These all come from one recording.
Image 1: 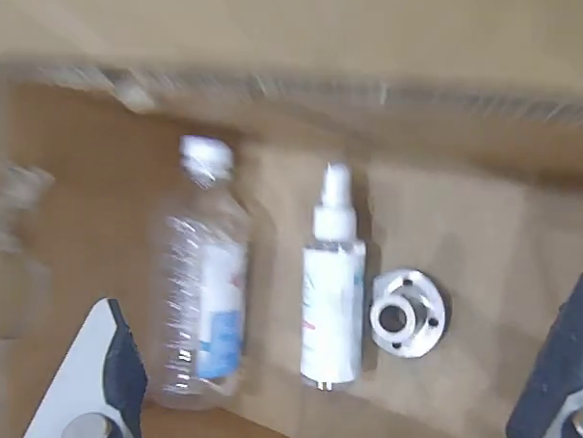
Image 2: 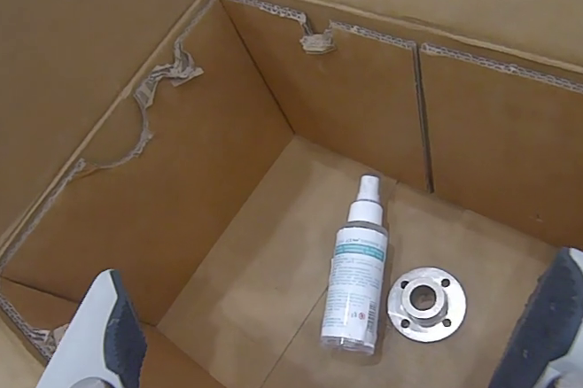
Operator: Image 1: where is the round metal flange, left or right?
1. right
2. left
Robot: 1. right
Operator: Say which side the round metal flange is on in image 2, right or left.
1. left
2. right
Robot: 2. right
